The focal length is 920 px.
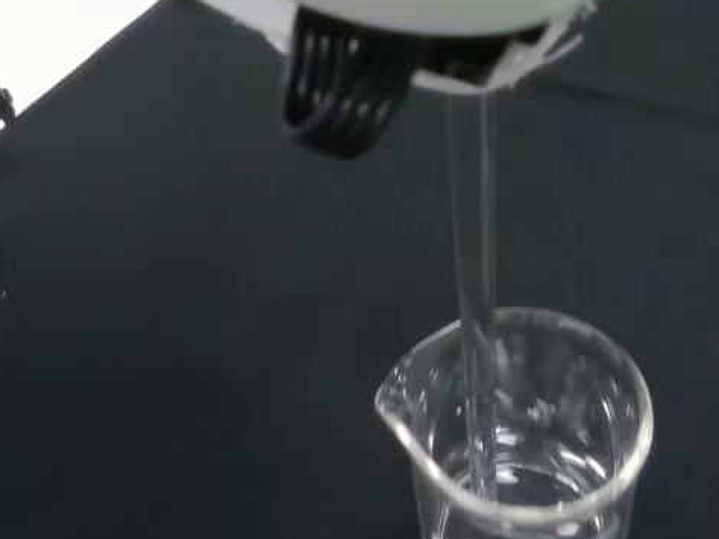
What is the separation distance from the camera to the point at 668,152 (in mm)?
449

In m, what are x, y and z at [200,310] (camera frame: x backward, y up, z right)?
(-0.419, -0.019, -0.072)

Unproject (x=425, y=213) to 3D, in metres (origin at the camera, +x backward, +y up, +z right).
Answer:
(-0.442, 0.027, 0.031)

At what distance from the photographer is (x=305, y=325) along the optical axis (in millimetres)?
406

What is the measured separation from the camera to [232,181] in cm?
47.4

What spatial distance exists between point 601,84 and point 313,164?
0.157 m

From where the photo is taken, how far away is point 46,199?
1.582 ft

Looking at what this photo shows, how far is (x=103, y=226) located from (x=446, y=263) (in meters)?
0.175

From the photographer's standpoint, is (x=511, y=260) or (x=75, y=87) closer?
(x=511, y=260)

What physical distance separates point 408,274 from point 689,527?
154mm

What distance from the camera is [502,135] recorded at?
47.2 cm

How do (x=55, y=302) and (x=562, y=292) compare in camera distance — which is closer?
(x=562, y=292)

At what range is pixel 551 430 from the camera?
0.307 meters

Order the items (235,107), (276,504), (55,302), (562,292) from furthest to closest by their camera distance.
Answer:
(235,107) → (55,302) → (562,292) → (276,504)

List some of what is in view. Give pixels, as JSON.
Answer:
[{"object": "small clear beaker", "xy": [524, 463]}, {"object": "glass rod", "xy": [474, 281]}]

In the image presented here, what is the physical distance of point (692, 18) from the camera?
516 mm

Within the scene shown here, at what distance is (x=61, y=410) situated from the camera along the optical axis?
0.392 m

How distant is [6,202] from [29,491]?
0.178 metres
